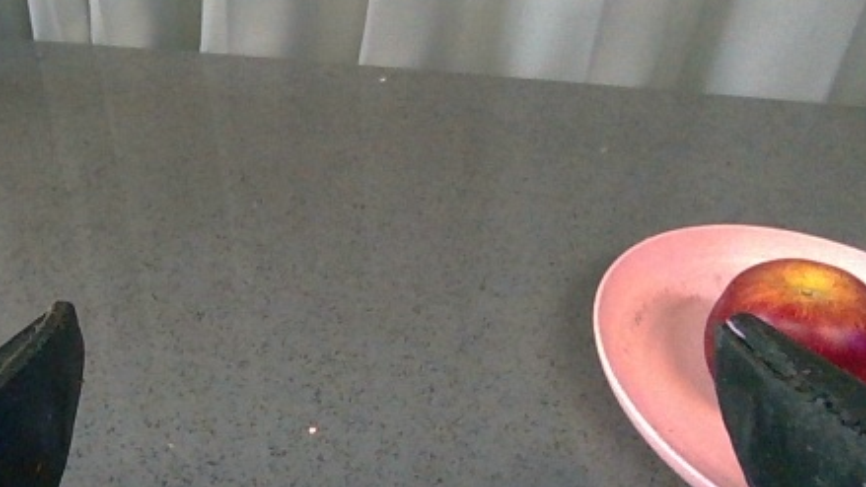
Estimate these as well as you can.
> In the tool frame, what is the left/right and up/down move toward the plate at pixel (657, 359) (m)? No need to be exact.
0.17 meters right, 0.23 meters down
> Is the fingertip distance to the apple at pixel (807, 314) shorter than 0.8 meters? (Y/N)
Y
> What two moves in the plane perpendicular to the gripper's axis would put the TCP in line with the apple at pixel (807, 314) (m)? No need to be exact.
0.21 meters right, 0.17 meters down
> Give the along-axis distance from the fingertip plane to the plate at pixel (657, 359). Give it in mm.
About 236 millimeters
